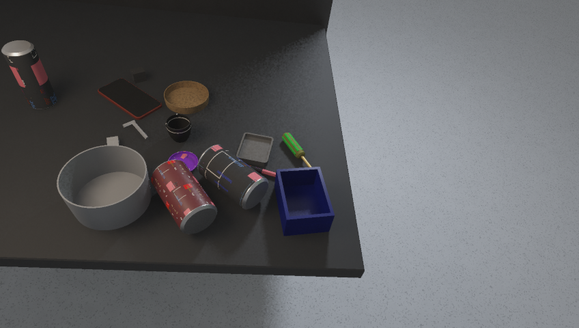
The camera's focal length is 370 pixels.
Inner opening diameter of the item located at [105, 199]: 0.13 metres
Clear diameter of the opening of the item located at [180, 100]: 0.10 metres
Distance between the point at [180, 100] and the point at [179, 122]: 0.10 metres
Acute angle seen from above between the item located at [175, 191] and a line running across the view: 53°
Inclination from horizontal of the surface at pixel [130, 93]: 0°
